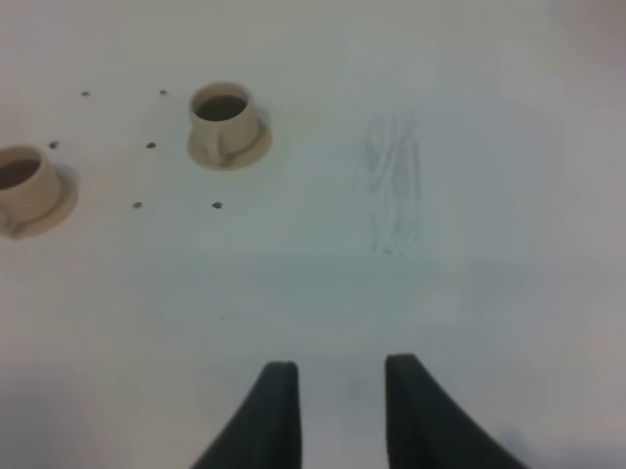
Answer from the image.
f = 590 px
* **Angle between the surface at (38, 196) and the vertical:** 2 deg
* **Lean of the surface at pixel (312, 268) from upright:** 90 deg
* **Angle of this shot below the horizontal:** 51 deg
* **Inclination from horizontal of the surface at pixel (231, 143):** 89 deg
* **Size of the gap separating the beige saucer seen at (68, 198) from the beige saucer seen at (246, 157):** 94 mm
